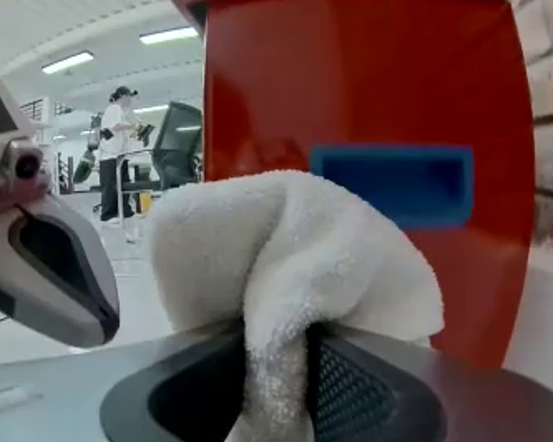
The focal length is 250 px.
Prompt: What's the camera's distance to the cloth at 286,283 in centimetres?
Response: About 9.5 cm.

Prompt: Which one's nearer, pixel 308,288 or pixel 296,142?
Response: Pixel 308,288.

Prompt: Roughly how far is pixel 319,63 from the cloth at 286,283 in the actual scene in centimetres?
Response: About 9.8 cm.

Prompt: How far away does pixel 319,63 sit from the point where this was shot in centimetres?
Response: About 10.2 cm.

